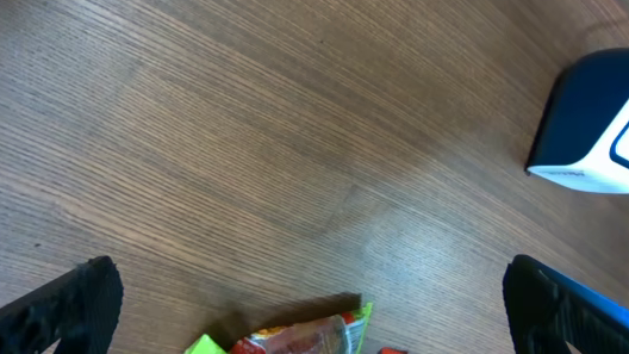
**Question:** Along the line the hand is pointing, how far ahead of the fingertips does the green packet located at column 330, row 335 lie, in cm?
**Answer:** approximately 11.2 cm

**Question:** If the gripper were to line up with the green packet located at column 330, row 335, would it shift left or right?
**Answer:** right

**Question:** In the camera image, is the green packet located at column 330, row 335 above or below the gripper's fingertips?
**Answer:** below

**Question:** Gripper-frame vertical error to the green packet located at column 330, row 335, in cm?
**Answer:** 17.0 cm down

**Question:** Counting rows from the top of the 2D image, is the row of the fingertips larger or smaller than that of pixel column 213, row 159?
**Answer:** larger

